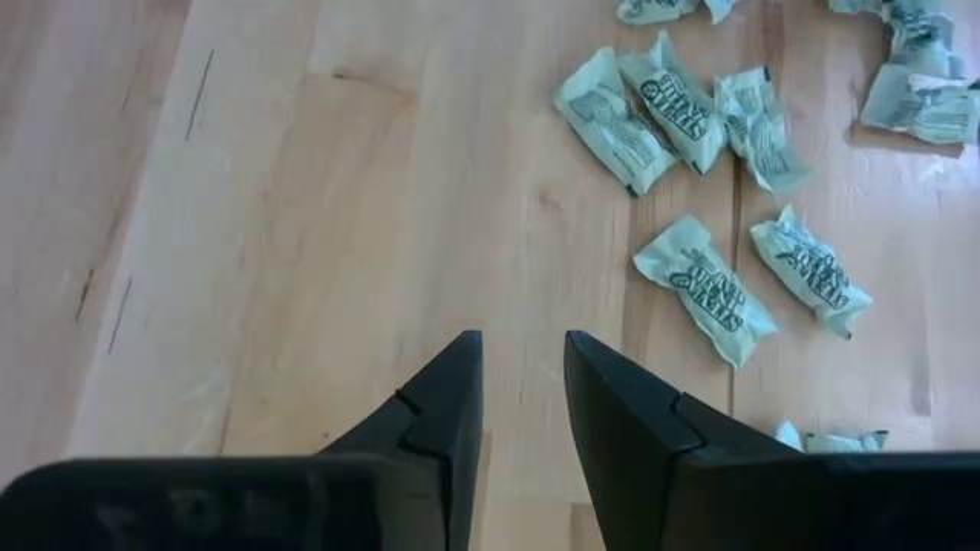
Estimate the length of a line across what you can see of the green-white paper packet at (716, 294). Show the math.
Physical span ≈ 5.4 cm
Edges: (659, 236), (760, 340)
Span in the image = √((760 - 659)² + (340 - 236)²) = 145 px
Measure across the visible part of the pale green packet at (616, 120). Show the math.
Physical span ≈ 5.2 cm
Edges: (578, 70), (659, 176)
Span in the image = √((659 - 578)² + (176 - 70)²) = 133 px
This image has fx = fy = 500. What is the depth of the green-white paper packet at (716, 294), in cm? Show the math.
Distance from the camera = focal length × physical span / span in the image = 500 × 5.4 / 145 = 18.6 cm
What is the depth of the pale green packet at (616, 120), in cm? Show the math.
Distance from the camera = focal length × physical span / span in the image = 500 × 5.2 / 133 = 19.5 cm
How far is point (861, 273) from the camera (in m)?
0.20
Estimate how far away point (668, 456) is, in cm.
6.4
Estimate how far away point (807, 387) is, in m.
0.19
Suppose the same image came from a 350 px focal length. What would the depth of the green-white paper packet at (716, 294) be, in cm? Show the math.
Distance from the camera = focal length × physical span / span in the image = 350 × 5.4 / 145 = 13.0 cm
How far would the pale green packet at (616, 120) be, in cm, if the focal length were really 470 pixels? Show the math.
Distance from the camera = focal length × physical span / span in the image = 470 × 5.2 / 133 = 18.4 cm
